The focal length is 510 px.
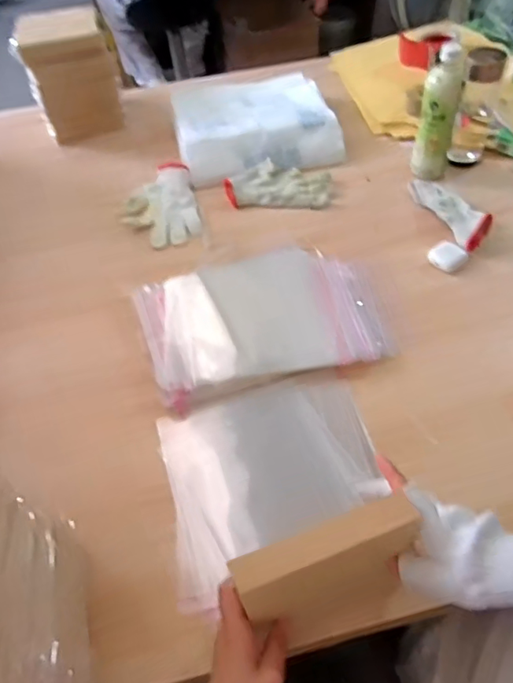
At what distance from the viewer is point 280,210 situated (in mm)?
883

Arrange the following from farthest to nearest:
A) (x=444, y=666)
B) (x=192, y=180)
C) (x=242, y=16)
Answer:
(x=242, y=16) → (x=192, y=180) → (x=444, y=666)

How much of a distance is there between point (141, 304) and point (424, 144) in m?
0.557

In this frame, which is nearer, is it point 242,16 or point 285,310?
point 285,310

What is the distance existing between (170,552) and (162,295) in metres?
0.355

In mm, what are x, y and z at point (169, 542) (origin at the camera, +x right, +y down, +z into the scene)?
(-92, 214, 555)

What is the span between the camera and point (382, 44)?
115.4 centimetres

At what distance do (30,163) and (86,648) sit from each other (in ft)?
3.069

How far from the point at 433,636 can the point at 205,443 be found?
34.5 centimetres

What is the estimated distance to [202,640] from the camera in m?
0.495

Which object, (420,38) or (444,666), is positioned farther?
(420,38)

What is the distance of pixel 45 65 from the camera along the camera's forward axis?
96.7 cm

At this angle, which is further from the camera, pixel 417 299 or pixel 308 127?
pixel 308 127

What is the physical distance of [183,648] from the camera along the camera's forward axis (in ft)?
1.607

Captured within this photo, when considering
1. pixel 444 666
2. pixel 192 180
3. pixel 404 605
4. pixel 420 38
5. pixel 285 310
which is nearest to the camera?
pixel 404 605

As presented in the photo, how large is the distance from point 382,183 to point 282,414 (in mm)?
504

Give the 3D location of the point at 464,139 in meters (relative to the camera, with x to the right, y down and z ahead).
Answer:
(0.385, -0.374, 0.935)

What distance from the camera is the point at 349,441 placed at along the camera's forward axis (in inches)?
23.78

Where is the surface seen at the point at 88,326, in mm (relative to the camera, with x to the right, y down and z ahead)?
(-251, -23, 771)

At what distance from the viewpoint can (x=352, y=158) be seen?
38.99 inches

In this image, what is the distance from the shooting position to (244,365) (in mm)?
684

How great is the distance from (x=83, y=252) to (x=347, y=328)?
46.5cm

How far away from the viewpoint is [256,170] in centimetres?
93.9
